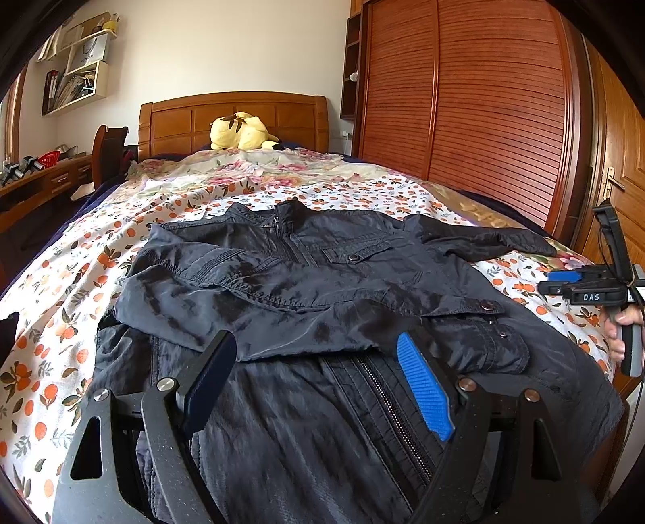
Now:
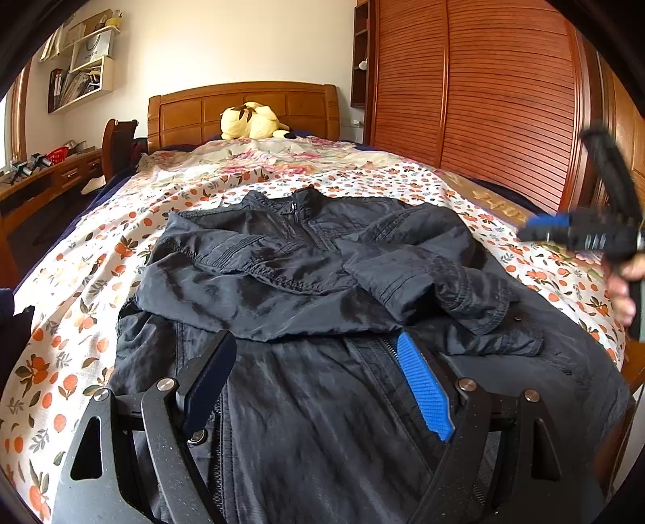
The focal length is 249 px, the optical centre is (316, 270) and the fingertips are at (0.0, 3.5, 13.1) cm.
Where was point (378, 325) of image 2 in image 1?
[353, 345]
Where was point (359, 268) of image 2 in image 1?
[339, 285]
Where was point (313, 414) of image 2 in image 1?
[281, 435]
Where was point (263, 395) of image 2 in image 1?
[232, 414]
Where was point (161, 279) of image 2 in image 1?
[139, 292]
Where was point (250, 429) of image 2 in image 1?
[217, 449]
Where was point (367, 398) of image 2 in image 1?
[337, 420]
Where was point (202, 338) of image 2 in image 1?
[176, 353]
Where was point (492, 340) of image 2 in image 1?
[475, 358]
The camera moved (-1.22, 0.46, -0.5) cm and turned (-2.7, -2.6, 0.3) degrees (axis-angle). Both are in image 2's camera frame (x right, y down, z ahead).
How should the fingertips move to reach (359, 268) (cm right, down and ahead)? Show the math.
Match in image 1: (339, 285)
Lens distortion: small
Without the rotation = (339, 285) rotated by (2.7, 2.6, -0.3) degrees = (350, 273)
Disparity in x = 350 - 359 = -9 px, too small to triangulate
Estimated depth ~ 23.1 cm
Right of the camera = (x - centre x) * depth / focal length = (359 - 316) * 23.1 / 249 = 4.0 cm
Down from the camera = (y - centre y) * depth / focal length = (268 - 270) * 23.1 / 249 = -0.2 cm
Offset = (right, down, depth) - fingertips = (4.0, -0.2, 23.1) - (0.0, 3.5, 13.1) = (4.0, -3.7, 10.0) cm
If I closed now, would that point be between the fingertips? no
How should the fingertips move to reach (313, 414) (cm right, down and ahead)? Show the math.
Match in image 1: (281, 435)
Lens distortion: too large to triangulate
Estimated depth ~ 12.7 cm
Right of the camera ~ -0.2 cm
Down from the camera ~ 8.3 cm
Offset = (right, down, depth) - fingertips = (-0.2, 8.3, 12.7) - (0.0, 3.5, 13.1) = (-0.2, 4.8, -0.4) cm
If I closed now, would that point be between the fingertips? no
